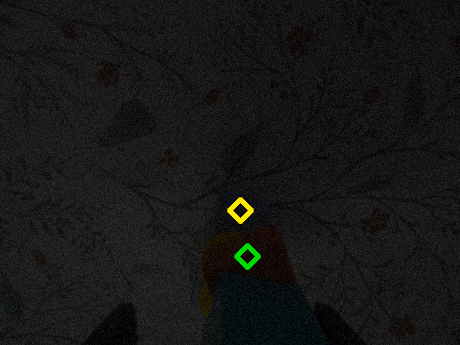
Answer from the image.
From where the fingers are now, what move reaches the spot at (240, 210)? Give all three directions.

Right: 0.9 centimetres; up: 1.3 centimetres; forward: 4.8 centimetres.

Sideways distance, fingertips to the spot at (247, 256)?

Right: 0.9 centimetres.

